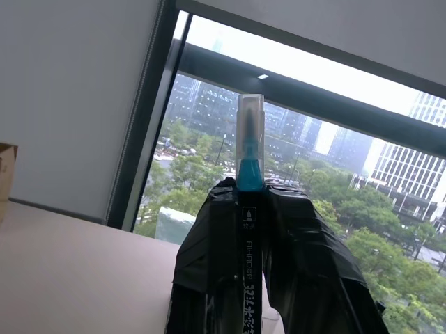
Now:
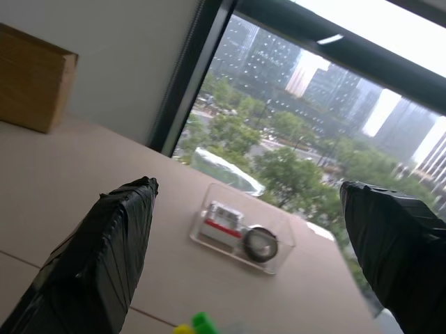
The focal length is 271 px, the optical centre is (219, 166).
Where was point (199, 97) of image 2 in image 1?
[158, 142]
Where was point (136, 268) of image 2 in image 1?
on the gripper
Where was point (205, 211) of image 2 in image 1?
hidden
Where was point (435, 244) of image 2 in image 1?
on the gripper
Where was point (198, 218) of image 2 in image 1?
hidden
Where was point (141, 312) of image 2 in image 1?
out of view
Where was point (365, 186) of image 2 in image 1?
on the gripper
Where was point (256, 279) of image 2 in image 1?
out of view
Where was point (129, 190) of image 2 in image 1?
on the gripper
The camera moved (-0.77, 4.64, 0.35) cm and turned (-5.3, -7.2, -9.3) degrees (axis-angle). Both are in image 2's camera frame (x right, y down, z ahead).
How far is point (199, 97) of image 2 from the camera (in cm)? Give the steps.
In image 1: (158, 142)
Lens distortion: small
Without the rotation = (158, 142) rotated by (5.3, 7.2, 9.3) degrees = (199, 110)
Parallax in y = 110 - 97 = 13 px
Pixels from centre = 110 - 166 = -56 px
Depth = (focal length * move down - pixels from centre * move ahead) / parallax = (271 * 4.64 - (-56) * 0.35) / 13 = (1257.44 - (-19.6)) / 13 = 1277.04 / 13 = 98.2 cm
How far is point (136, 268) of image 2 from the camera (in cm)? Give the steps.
In image 1: it moves with the camera, so can't triangulate
Depth by eye: about 8.2 cm
